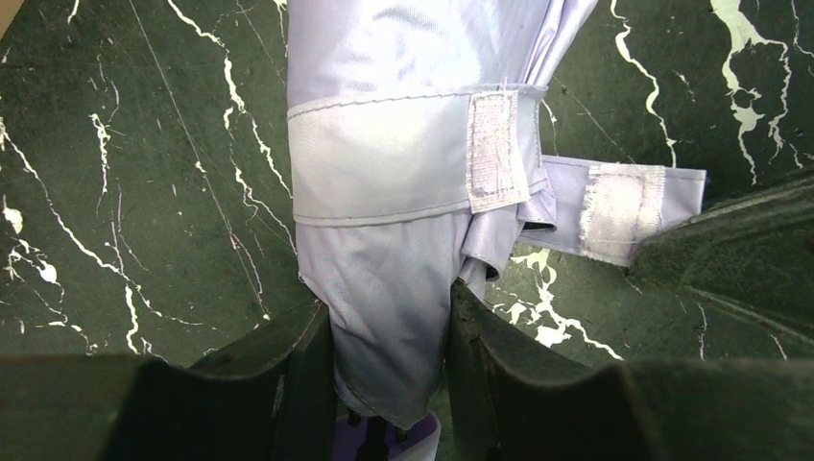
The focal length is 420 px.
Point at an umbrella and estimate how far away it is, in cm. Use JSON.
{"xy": [428, 182], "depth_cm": 9.9}
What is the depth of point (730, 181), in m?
0.152
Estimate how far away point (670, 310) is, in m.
0.160
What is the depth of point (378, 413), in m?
0.118
